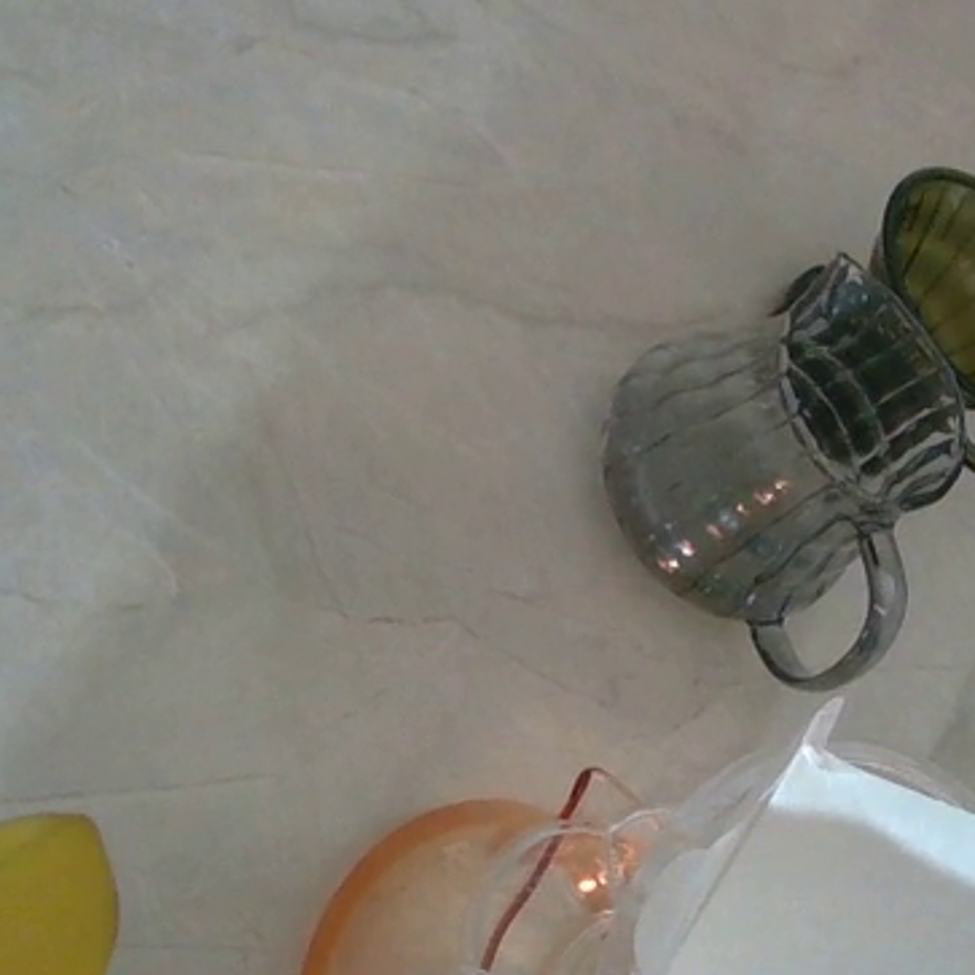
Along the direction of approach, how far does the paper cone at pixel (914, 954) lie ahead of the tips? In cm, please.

6.6 centimetres.

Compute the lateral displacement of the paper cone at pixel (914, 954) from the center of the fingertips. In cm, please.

Right by 5.2 centimetres.

